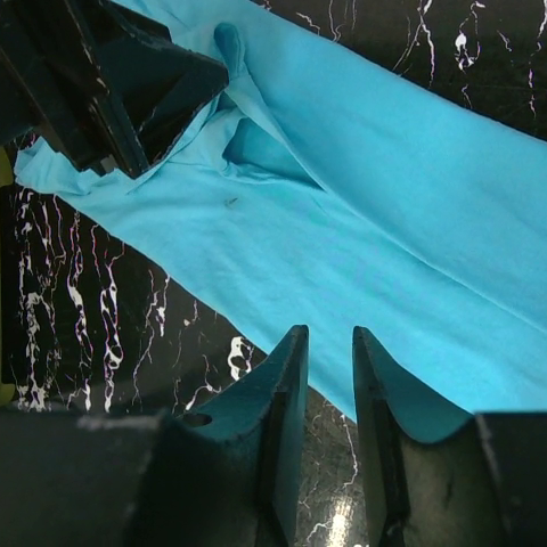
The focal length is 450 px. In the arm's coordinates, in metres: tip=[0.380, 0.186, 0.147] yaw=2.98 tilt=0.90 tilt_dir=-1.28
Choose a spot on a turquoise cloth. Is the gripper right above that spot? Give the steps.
Turquoise cloth: pixel (331, 198)
Going straight down, the gripper lands at: (439, 293)
Offset right in the picture: about -0.071 m
Offset up in the picture: about 0.057 m
Picture right, in the arm's axes = (cos(yaw), sin(yaw)) = (cos(2.98), sin(2.98)) = (-0.987, 0.161)
Picture up, in the arm's axes = (-sin(yaw), cos(yaw)) = (-0.161, -0.987)
Move = offset right * picture right + offset up * picture up = -0.071 * (-0.987, 0.161) + 0.057 * (-0.161, -0.987) = (0.061, -0.068) m
New position = tip + move = (0.380, 0.186) + (0.061, -0.068) = (0.441, 0.118) m
Length of the move = sqrt(0.061^2 + (-0.068)^2) = 0.091 m
Lined up (within 0.02 m)? 0.091 >= 0.02, so no
